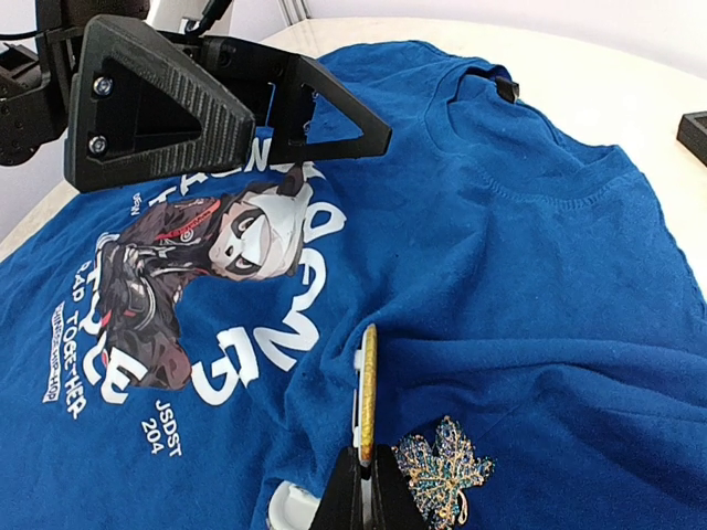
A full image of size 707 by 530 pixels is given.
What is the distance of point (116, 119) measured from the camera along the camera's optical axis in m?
0.102

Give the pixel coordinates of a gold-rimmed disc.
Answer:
[367,381]

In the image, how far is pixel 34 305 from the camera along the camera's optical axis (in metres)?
0.243

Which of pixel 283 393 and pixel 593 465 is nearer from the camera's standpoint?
pixel 593 465

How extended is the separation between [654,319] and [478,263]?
0.085 metres

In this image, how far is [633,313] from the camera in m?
0.129

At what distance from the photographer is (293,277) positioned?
0.185m

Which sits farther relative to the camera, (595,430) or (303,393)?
(303,393)

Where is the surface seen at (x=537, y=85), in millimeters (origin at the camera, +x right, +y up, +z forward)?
(146, 144, 256)

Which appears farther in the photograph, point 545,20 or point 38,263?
point 545,20

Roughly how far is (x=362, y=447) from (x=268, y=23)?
2.370ft

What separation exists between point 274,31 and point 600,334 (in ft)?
2.335

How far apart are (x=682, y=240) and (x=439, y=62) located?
25.6 centimetres

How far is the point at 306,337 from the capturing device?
163 mm

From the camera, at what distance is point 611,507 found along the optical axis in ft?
0.286

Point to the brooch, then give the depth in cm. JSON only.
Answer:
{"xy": [447, 469], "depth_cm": 11.3}

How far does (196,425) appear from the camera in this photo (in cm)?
14.7

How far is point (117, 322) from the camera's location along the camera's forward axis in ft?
0.655

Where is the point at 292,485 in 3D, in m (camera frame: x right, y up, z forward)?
(-0.023, -0.079, 0.118)
